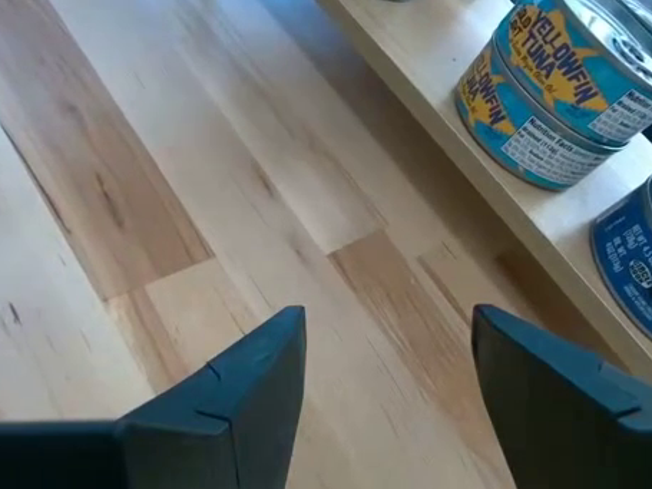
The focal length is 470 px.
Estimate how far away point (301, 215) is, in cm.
21.2
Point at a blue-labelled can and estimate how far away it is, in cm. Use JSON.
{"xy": [550, 157], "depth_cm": 21.4}
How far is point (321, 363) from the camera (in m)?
0.177
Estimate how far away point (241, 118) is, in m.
0.229
